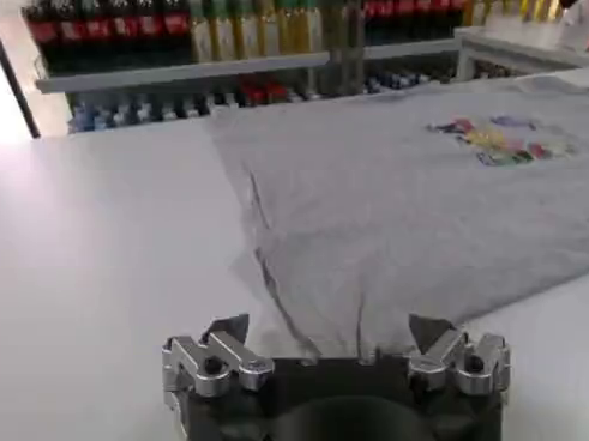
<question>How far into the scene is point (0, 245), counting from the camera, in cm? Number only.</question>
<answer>33.0</answer>
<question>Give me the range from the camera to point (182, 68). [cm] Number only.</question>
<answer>123.0</answer>
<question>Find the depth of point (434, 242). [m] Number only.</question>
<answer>0.299</answer>
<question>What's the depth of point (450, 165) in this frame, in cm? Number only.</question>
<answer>41.0</answer>
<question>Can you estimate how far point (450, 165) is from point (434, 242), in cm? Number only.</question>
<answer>14.5</answer>
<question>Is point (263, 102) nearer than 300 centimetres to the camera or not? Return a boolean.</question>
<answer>True</answer>
